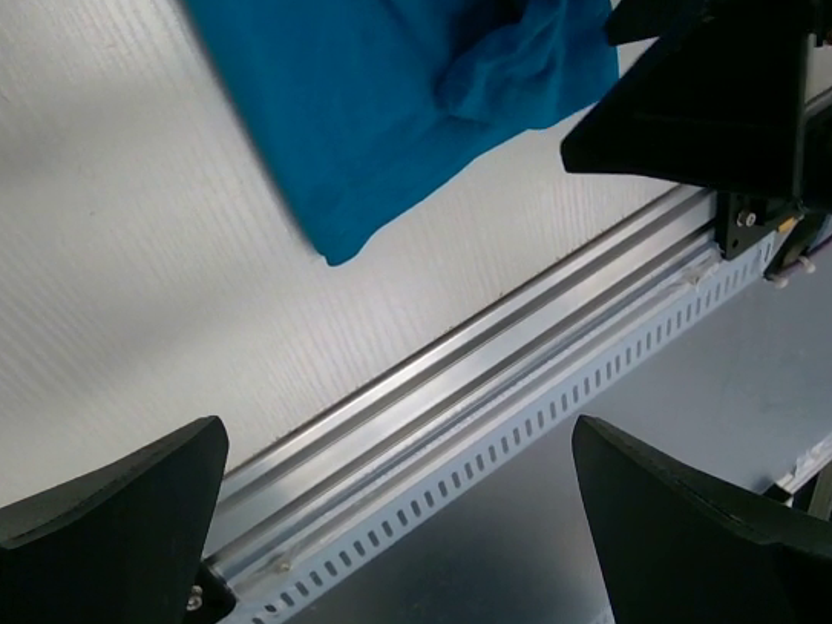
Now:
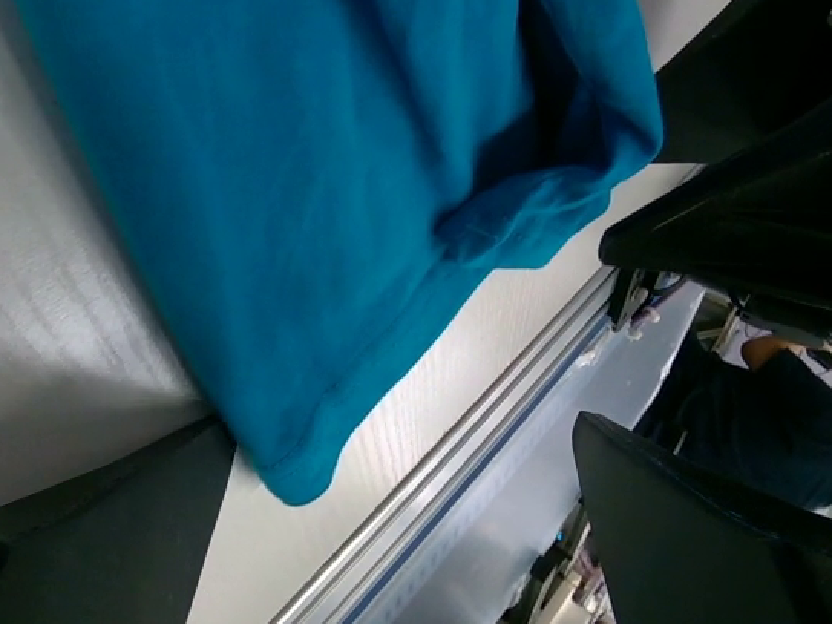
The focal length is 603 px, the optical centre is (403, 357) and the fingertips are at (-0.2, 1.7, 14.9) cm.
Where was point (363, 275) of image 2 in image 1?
[371, 109]
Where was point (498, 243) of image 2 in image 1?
[474, 94]
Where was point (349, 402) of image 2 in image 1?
[370, 199]
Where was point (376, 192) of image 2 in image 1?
[370, 53]
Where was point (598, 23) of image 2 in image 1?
out of view
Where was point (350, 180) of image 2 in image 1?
[345, 40]
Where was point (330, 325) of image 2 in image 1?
[347, 140]
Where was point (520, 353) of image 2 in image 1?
[587, 245]
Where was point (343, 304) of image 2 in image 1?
[357, 127]
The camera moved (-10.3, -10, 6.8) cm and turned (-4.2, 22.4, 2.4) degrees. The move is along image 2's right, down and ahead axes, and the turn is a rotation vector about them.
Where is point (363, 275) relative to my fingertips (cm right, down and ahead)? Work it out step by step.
Match in image 1: (371, 109)
Lens distortion: small
Without the rotation = (371, 109) rotated by (4.2, -22.4, -2.4) degrees = (96, 31)
Shift in x = 96 - 363 = -267 px
Pixels from centre = 96 - 403 = -307 px
Depth = (focal length * move right - pixels from centre * move ahead) / shift = (603 * (-10.3) - (-307) * 6.8) / (-267) = (-6210.9 - (-2087.6)) / (-267) = -4123.3 / (-267) = 15.4 cm
Right of the camera = (x - centre x) * depth / focal length = (363 - 403) * 15.4 / 603 = -1.0 cm
Down from the camera = (y - centre y) * depth / focal length = (275 - 357) * 15.4 / 603 = -2.1 cm
From the fingertips = (right, down, depth) - fingertips = (-1.0, -2.1, 15.4) - (-0.2, 1.7, 14.9) = (-0.8, -3.8, 0.5) cm
Between the fingers? no
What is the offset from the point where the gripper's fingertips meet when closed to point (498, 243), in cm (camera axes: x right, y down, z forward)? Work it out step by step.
Match in image 1: (474, 94)
Lens distortion: small
Without the rotation = (474, 94) rotated by (4.2, -22.4, -2.4) degrees = (219, 31)
Shift in x = 219 - 498 = -279 px
Pixels from centre = 219 - 403 = -184 px
Depth = (focal length * move right - pixels from centre * move ahead) / shift = (603 * (-10.3) - (-184) * 6.8) / (-279) = (-6210.9 - (-1251.2)) / (-279) = -4959.7 / (-279) = 17.8 cm
Right of the camera = (x - centre x) * depth / focal length = (498 - 403) * 17.8 / 603 = 2.8 cm
Down from the camera = (y - centre y) * depth / focal length = (243 - 357) * 17.8 / 603 = -3.4 cm
From the fingertips = (right, down, depth) - fingertips = (2.8, -3.4, 17.8) - (-0.2, 1.7, 14.9) = (3.0, -5.1, 2.9) cm
Between the fingers? no
